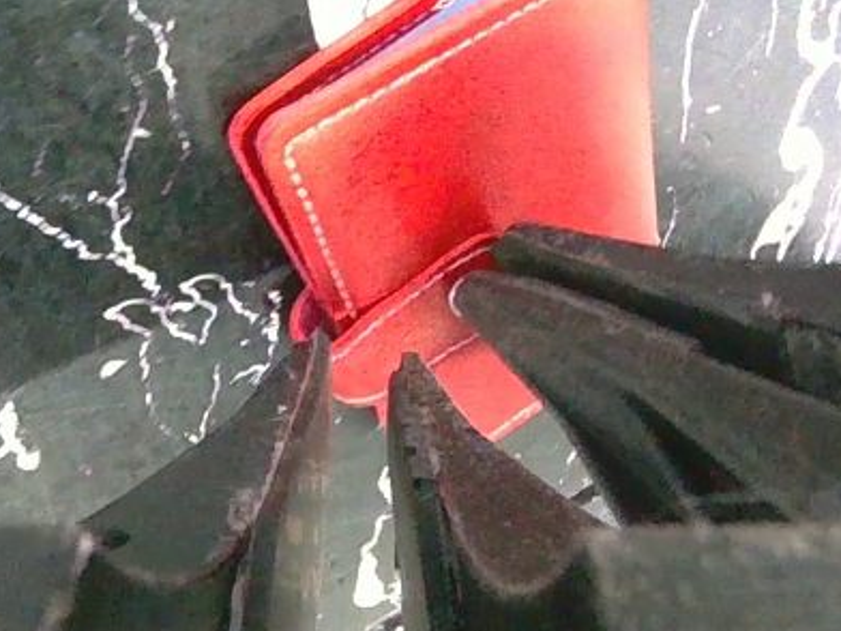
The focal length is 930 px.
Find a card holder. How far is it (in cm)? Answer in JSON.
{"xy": [455, 127], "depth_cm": 14.7}
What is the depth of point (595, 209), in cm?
17.8
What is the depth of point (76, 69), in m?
0.12
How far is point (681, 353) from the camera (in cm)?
12.5
